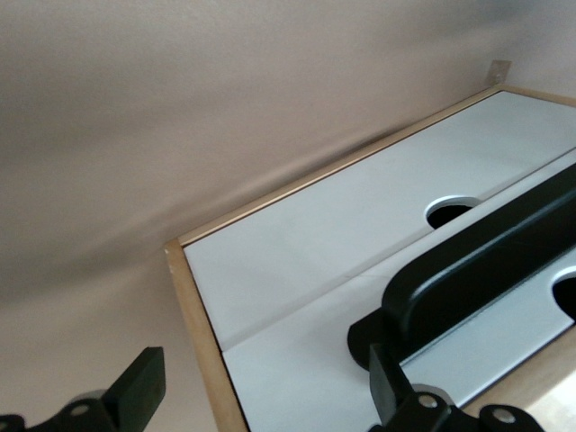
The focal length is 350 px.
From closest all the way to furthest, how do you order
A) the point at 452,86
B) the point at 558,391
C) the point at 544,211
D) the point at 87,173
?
the point at 558,391, the point at 544,211, the point at 87,173, the point at 452,86

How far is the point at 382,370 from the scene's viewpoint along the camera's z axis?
0.417 ft

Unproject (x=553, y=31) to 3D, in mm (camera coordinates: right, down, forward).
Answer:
(259, -185, 342)

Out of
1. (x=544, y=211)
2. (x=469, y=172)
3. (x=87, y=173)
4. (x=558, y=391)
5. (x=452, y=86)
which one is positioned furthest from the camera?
(x=452, y=86)

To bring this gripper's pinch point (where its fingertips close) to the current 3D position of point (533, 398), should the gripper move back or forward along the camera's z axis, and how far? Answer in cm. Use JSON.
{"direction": "back", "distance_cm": 2.9}

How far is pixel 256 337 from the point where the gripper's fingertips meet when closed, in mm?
22

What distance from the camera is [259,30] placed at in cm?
22.0

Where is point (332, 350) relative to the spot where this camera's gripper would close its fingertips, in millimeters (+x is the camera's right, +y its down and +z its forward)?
(31, 2, 6)

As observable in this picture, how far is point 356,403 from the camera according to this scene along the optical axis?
0.149m

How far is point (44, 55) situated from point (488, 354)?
0.259m

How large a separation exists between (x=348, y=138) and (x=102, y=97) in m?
0.184

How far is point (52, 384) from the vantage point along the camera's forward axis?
0.919 ft

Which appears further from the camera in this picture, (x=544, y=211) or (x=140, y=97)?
(x=140, y=97)

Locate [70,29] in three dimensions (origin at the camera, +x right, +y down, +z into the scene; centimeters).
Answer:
(-11.3, -9.8, 17.8)

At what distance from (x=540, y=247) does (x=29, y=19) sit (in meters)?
0.274

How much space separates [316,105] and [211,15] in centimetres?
9.6

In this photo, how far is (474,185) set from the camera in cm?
24.1

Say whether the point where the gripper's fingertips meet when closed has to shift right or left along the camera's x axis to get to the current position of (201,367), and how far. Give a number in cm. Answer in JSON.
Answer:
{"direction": "left", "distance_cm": 3.6}

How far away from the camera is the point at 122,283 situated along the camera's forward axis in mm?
264

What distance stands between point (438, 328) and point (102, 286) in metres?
0.231

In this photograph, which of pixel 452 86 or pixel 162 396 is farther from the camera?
pixel 452 86

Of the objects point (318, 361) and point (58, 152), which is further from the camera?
point (58, 152)

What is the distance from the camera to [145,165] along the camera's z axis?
229 millimetres

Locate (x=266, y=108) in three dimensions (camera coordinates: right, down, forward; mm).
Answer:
(-17, -79, 248)

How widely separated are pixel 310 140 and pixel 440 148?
107 millimetres

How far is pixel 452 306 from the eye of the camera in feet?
0.518

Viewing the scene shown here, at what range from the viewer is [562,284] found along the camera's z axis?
0.577 ft
